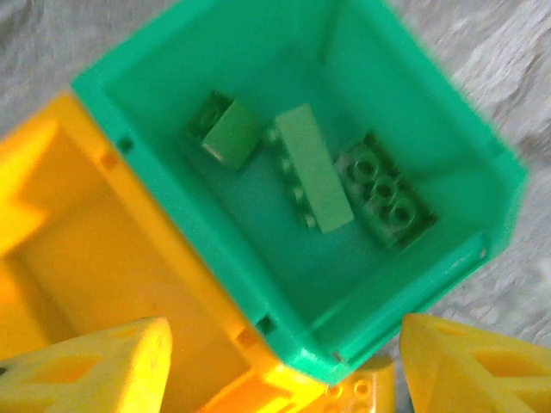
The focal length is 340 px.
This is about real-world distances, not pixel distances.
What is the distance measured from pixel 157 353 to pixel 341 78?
0.164m

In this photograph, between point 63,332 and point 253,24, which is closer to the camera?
point 253,24

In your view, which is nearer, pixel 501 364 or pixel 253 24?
pixel 501 364

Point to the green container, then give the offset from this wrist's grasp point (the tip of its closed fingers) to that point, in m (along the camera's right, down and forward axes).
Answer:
(430,285), offset (0.072, 0.003, 0.070)

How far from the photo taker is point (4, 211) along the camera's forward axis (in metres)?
0.164

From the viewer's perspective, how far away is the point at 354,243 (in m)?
0.205

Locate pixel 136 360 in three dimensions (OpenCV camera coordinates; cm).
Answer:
(-3.1, 3.4, 7.3)

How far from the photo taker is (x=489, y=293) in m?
0.206

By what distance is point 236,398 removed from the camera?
6.71 inches

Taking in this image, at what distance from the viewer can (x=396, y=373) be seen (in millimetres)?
205

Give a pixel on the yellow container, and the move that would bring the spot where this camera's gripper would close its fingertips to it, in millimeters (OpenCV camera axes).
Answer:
(104, 259), offset (-110, -3, 115)

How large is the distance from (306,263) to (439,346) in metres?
0.136

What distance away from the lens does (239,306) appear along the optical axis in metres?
0.129

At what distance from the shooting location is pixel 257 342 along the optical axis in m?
0.130

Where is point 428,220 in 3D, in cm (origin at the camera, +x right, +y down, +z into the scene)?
(8.4, 0.8, 19.1)

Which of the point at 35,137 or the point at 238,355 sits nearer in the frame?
the point at 35,137

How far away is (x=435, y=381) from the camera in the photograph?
0.073m

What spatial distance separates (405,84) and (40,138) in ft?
0.501

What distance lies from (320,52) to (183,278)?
0.465 feet
